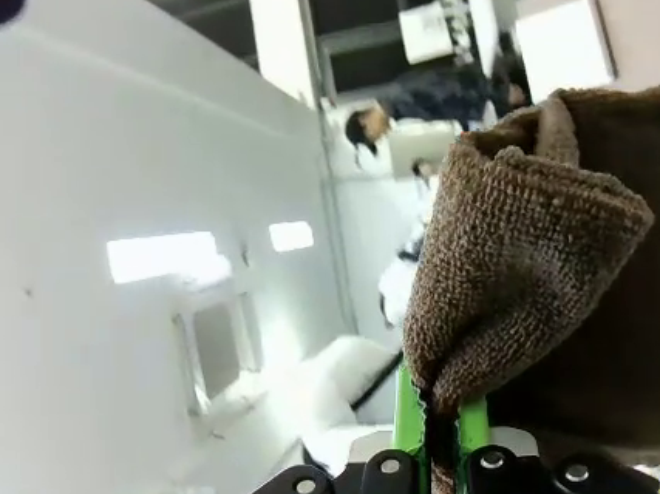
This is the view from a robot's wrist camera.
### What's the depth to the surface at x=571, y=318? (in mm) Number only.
104

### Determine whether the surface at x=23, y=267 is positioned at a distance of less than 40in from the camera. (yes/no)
no

